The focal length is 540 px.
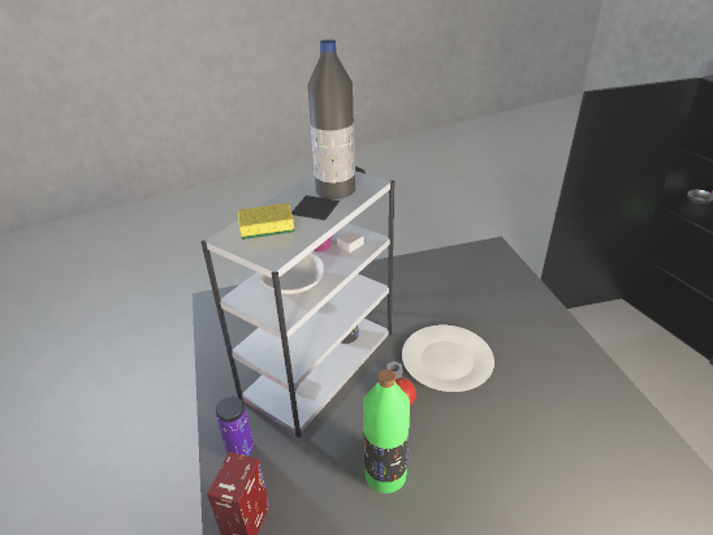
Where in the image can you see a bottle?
[385,434]

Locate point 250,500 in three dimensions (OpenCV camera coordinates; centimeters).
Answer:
(-19.6, 43.0, 98.9)

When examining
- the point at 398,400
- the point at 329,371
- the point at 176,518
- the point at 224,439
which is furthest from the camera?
the point at 176,518

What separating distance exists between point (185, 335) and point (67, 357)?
0.501 meters

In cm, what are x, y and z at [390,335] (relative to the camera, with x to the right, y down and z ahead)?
(9.5, 18.7, 148.8)

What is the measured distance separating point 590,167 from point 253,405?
4.915ft

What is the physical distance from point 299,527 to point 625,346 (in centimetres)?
172.5

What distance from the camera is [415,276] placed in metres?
1.693

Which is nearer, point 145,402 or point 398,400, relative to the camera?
point 398,400

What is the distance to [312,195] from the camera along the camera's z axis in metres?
1.164

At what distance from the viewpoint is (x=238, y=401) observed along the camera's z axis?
44.38 inches

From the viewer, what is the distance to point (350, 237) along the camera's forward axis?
1.260 metres

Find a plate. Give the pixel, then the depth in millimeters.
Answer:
[448, 358], 1409 millimeters

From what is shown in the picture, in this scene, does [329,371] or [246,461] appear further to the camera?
[329,371]

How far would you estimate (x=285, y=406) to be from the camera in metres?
1.279

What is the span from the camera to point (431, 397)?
4.310 feet

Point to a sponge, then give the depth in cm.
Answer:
[266, 220], 103.2 cm

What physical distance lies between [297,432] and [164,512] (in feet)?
2.673

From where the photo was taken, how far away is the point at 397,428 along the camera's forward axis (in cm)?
99.5

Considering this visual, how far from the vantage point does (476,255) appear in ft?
5.816
